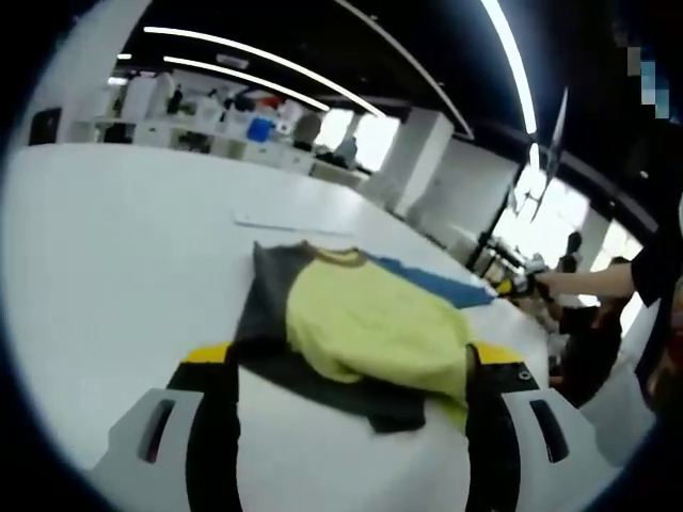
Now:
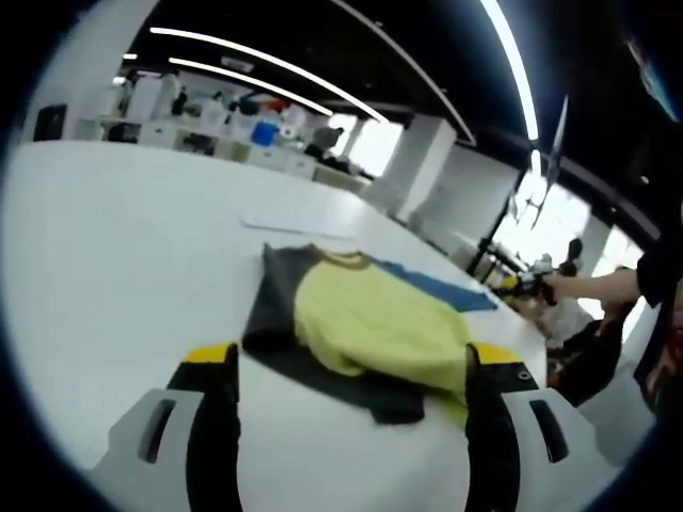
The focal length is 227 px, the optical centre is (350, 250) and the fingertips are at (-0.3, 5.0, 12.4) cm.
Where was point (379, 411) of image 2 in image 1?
[377, 419]
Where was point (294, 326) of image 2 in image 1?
[285, 332]
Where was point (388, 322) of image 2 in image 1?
[386, 322]
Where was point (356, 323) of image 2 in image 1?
[352, 324]
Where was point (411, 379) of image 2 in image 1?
[410, 385]
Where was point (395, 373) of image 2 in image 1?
[394, 380]
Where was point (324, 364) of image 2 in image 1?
[319, 371]
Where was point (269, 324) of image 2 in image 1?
[259, 331]
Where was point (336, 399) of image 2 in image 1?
[332, 408]
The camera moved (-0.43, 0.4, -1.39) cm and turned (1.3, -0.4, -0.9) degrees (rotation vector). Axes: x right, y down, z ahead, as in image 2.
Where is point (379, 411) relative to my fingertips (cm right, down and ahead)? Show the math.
In image 1: (377, 419)
Lens distortion: too large to triangulate
Estimated depth ≈ 16.1 cm
Right of the camera ≈ 2.5 cm
Down from the camera ≈ 14.2 cm
From the fingertips = (right, down, depth) - fingertips = (2.5, 14.2, 16.1) - (-0.3, 5.0, 12.4) = (2.8, 9.2, 3.7) cm
Between the fingers? no
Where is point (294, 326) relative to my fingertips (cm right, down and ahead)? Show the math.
In image 1: (285, 332)
Lens distortion: small
Without the rotation = (285, 332) rotated by (-1.3, 0.4, 0.9) degrees = (285, 337)
Disparity in y = 337 - 326 = 11 px
Pixels from centre = 337 - 250 = 87 px
Depth = (focal length · move down - pixels from centre · move ahead) / disparity = (227 · 0.4 - 87 · (-1.39)) / 11 = (90.8 - (-120.93)) / 11 = 211.73 / 11 = 19.2 cm
Right of the camera ≈ -5.1 cm
Down from the camera ≈ 6.9 cm
From the fingertips = (right, down, depth) - fingertips = (-5.1, 6.9, 19.2) - (-0.3, 5.0, 12.4) = (-4.8, 1.9, 6.8) cm
Between the fingers? no
